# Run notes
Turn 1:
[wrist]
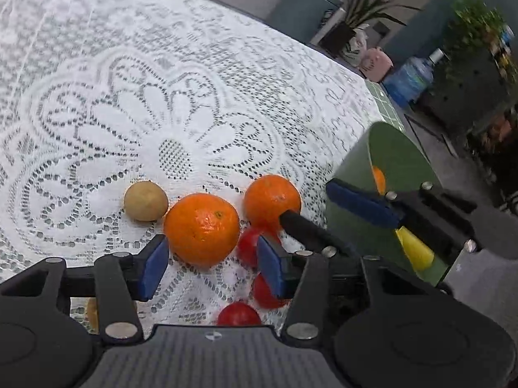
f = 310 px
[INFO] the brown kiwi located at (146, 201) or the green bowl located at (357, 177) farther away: The green bowl
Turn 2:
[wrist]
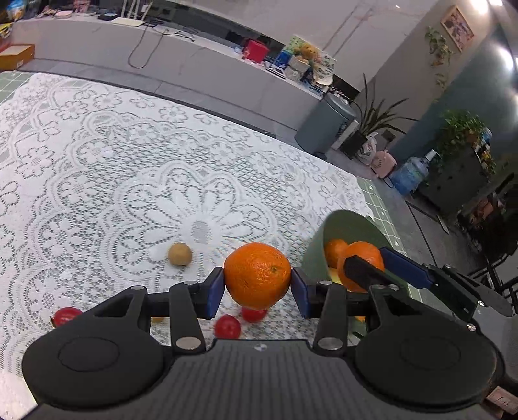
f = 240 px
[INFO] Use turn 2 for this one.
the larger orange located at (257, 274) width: 4.2 cm
